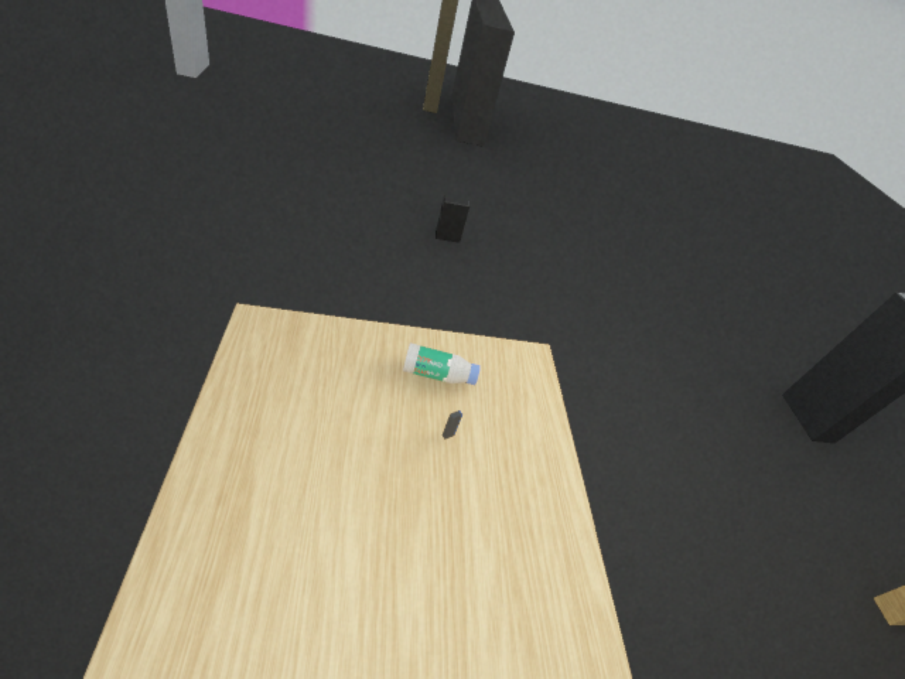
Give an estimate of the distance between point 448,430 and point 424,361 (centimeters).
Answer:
10.8
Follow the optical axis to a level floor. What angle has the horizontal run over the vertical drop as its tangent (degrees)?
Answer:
47
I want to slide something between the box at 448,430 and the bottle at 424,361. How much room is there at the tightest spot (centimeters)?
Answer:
7.2
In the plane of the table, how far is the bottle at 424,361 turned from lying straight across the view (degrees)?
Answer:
8
